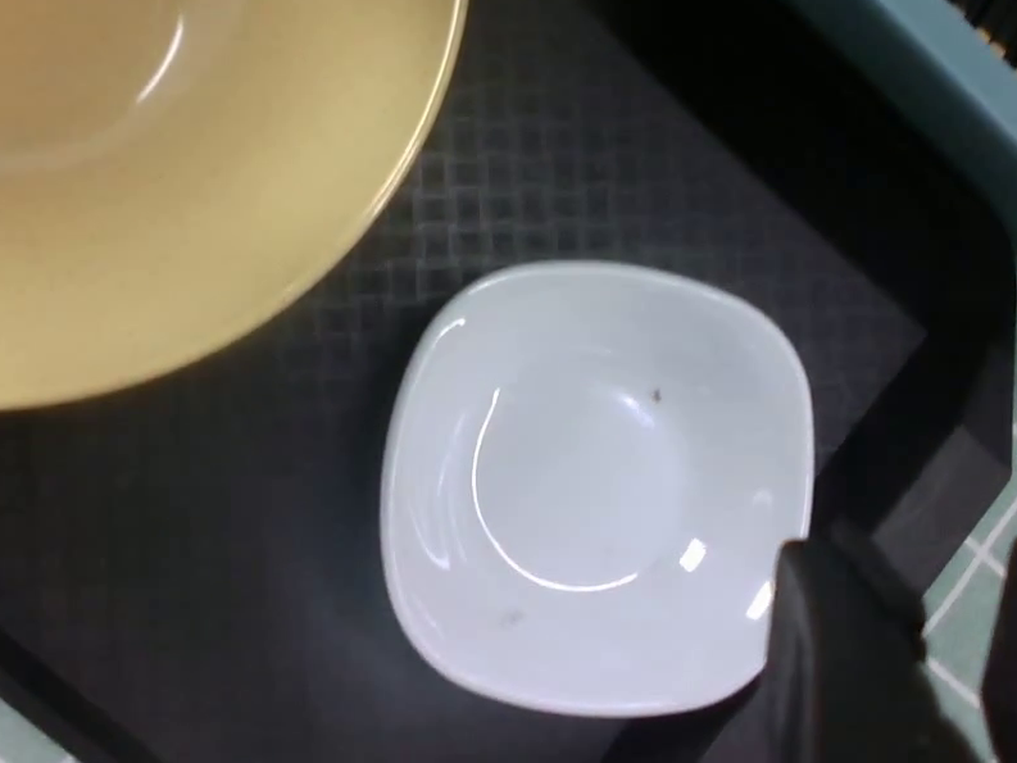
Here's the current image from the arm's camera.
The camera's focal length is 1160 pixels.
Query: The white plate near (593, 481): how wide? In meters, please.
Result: About 0.125 meters.
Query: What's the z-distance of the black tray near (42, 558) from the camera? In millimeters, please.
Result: Close to 332 millimeters.
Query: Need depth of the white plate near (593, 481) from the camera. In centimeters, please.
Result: Roughly 35.9 centimeters.
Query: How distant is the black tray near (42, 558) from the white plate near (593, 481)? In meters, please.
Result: About 0.162 meters apart.
